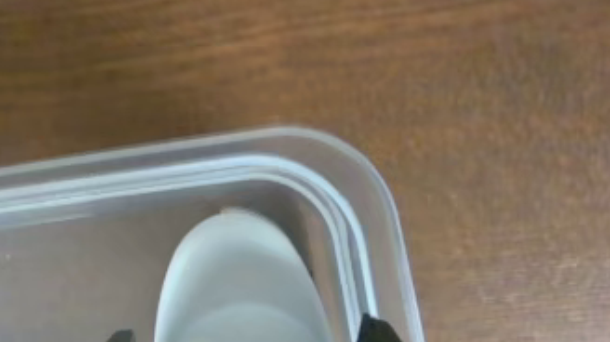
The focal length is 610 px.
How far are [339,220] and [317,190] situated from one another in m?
0.012

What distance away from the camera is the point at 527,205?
0.209 m

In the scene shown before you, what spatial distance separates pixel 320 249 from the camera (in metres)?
0.208

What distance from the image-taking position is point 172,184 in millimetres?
205

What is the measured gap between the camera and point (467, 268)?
0.208 metres

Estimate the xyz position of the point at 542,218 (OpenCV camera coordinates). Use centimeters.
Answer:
(7.5, 1.5, 20.9)

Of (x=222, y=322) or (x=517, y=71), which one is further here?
(x=517, y=71)

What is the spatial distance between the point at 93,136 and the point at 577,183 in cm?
16.2

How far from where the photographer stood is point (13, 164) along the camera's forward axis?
0.204 meters

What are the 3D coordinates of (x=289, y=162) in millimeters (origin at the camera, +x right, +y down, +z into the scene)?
(-6, -3, 207)

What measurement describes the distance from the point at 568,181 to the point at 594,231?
1.8 cm

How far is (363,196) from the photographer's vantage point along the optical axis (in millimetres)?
208

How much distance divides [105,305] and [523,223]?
14.2 cm

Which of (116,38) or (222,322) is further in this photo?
(116,38)

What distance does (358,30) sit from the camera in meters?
0.208

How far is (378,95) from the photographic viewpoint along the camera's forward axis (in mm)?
208

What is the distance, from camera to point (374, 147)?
0.208 meters

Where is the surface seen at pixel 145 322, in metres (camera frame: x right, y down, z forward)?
(-0.055, 0.052, 0.204)

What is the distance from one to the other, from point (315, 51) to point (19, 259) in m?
0.127
